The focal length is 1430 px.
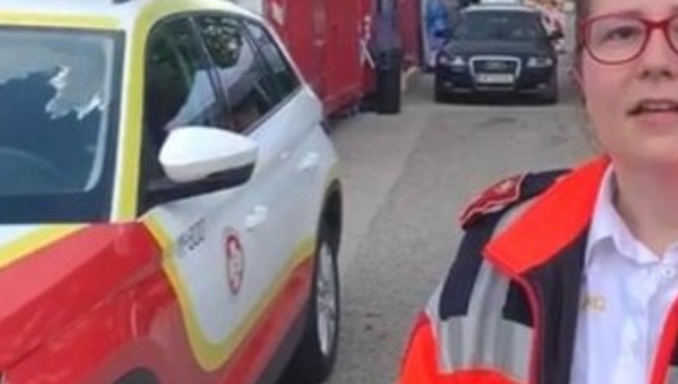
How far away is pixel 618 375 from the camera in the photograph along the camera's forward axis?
1.72 meters

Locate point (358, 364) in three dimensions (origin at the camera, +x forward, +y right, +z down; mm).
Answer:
(6411, 90, 771)

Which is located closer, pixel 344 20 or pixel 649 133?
pixel 649 133

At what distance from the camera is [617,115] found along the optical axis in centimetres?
174

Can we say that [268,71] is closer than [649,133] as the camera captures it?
No

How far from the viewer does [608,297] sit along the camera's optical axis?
1.78m

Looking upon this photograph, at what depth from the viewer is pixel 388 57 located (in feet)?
66.7

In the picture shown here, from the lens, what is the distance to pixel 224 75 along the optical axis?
497 centimetres

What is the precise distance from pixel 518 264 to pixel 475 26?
20708 millimetres

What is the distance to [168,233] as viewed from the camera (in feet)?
12.1

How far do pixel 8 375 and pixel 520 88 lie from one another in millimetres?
18616

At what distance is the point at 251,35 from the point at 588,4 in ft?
12.9

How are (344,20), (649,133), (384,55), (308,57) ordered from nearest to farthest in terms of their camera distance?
(649,133) < (308,57) < (344,20) < (384,55)

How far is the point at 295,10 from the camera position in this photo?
1329 cm

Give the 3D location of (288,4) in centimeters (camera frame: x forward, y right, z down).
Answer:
(1293, -46, -169)

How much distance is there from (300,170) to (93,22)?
161 cm

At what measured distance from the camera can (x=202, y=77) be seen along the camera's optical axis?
467 cm

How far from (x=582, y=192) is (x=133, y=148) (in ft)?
6.83

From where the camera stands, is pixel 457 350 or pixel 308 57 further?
pixel 308 57

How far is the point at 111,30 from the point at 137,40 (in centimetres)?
8

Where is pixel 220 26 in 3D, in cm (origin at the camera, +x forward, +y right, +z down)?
(518, -43, -60)

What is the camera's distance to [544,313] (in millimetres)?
1761

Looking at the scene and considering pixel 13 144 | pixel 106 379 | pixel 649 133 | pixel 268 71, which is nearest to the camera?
pixel 649 133
